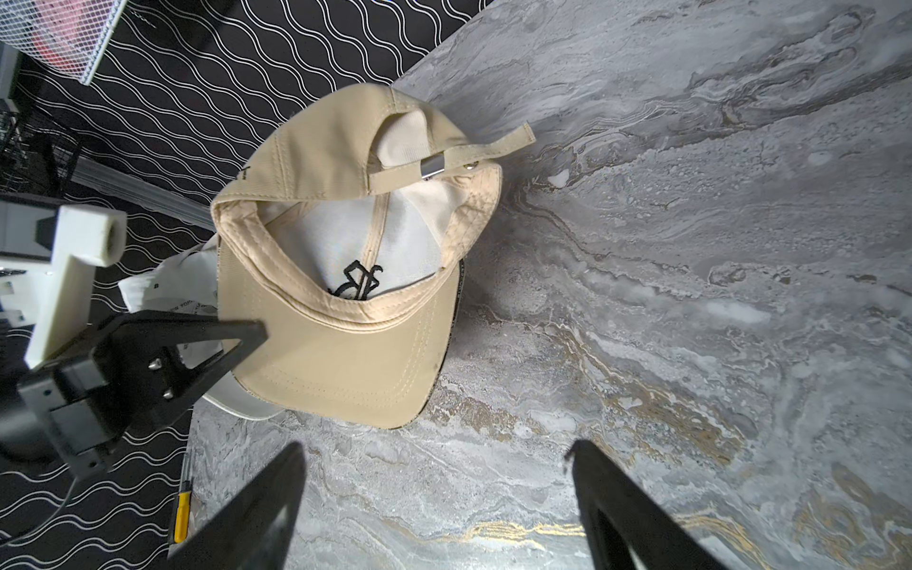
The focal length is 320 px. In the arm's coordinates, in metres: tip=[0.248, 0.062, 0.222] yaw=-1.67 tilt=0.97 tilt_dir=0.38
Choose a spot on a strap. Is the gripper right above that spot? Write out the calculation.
Strap: at (463, 155)
Where the gripper would land: (588, 428)
Offset right in the picture ≈ -0.031 m
Offset up in the picture ≈ 0.169 m
Picture right, in the arm's axes = (cos(yaw), sin(yaw)) = (cos(-1.67), sin(-1.67)) = (-0.099, -0.995)
Picture up, in the arm's axes = (-sin(yaw), cos(yaw)) = (0.995, -0.099)
Move = offset right · picture right + offset up · picture up = -0.031 · (-0.099, -0.995) + 0.169 · (0.995, -0.099) = (0.171, 0.014) m
Target = tip + move = (0.248, 0.062) + (0.171, 0.014) = (0.419, 0.076) m
Length of the move = √(0.171² + 0.014²) = 0.172 m
Lined up (within 0.02 m)? 0.172 ≥ 0.02, so no
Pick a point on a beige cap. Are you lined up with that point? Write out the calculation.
Beige cap: at (353, 212)
Where the gripper would land: (588, 428)
Offset right in the picture ≈ -0.146 m
Offset up in the picture ≈ 0.164 m
Picture right, in the arm's axes = (cos(yaw), sin(yaw)) = (cos(-1.67), sin(-1.67)) = (-0.099, -0.995)
Picture up, in the arm's axes = (-sin(yaw), cos(yaw)) = (0.995, -0.099)
Move = offset right · picture right + offset up · picture up = -0.146 · (-0.099, -0.995) + 0.164 · (0.995, -0.099) = (0.178, 0.129) m
Target = tip + move = (0.248, 0.062) + (0.178, 0.129) = (0.426, 0.191) m
Length of the move = √(0.178² + 0.129²) = 0.220 m
Lined up (within 0.02 m)? 0.220 ≥ 0.02, so no
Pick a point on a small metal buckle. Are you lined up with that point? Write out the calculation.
Small metal buckle: at (432, 165)
Where the gripper would land: (588, 428)
Offset right in the picture ≈ -0.054 m
Offset up in the picture ≈ 0.166 m
Picture right, in the arm's axes = (cos(yaw), sin(yaw)) = (cos(-1.67), sin(-1.67)) = (-0.099, -0.995)
Picture up, in the arm's axes = (-sin(yaw), cos(yaw)) = (0.995, -0.099)
Move = offset right · picture right + offset up · picture up = -0.054 · (-0.099, -0.995) + 0.166 · (0.995, -0.099) = (0.171, 0.037) m
Target = tip + move = (0.248, 0.062) + (0.171, 0.037) = (0.419, 0.099) m
Length of the move = √(0.171² + 0.037²) = 0.175 m
Lined up (within 0.02 m)? 0.175 ≥ 0.02, so no
